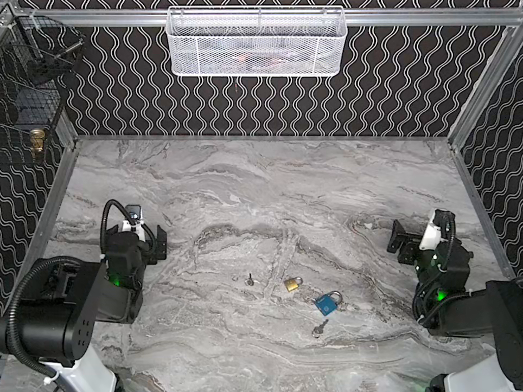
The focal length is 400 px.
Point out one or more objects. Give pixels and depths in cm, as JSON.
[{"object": "blue padlock", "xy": [329, 303], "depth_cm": 89.9}, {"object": "brass object in basket", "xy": [36, 134], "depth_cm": 82.2}]
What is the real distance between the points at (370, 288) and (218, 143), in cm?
58.8
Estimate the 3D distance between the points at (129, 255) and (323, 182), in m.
0.586
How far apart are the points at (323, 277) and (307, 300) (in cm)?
6.9
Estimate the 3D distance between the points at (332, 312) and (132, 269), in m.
0.444
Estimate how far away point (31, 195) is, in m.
1.050
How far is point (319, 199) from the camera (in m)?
1.087
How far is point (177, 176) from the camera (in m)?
1.134
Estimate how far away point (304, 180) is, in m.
1.130
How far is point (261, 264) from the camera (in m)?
0.965
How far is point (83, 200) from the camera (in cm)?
107.5
